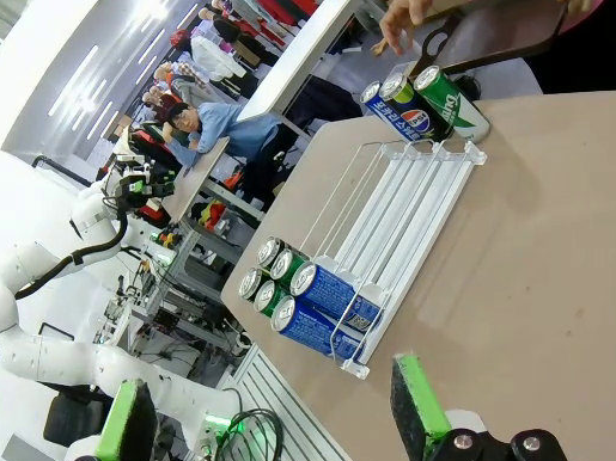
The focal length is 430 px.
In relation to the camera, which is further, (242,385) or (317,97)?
(317,97)

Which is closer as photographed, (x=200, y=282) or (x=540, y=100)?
(x=540, y=100)

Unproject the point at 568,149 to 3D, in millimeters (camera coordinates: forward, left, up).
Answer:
(491, -340, 110)

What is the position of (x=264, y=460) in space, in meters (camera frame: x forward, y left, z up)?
(0.875, 0.096, -0.514)

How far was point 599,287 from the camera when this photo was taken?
0.372 metres

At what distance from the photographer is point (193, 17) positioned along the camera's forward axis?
4.903 meters

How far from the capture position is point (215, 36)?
4873 millimetres

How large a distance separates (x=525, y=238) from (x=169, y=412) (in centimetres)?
90.2

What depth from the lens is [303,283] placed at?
0.565m

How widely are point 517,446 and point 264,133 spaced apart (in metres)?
2.609

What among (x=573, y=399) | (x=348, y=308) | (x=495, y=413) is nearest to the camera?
(x=573, y=399)

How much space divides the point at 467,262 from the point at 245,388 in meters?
0.783

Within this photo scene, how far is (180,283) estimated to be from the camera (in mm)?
2881

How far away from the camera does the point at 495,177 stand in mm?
580

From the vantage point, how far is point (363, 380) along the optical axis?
585 millimetres

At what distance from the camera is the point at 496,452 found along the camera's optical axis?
0.301ft

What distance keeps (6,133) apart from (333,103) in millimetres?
3244

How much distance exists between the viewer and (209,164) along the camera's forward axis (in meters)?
2.627

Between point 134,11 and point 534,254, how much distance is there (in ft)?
17.768

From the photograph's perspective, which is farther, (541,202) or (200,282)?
(200,282)

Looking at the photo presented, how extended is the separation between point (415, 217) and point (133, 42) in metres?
5.109

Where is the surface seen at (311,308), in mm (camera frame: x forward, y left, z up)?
(569, -5, -104)

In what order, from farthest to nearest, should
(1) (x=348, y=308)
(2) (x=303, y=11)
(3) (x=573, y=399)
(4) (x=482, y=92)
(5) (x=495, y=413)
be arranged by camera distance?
(2) (x=303, y=11), (4) (x=482, y=92), (1) (x=348, y=308), (5) (x=495, y=413), (3) (x=573, y=399)
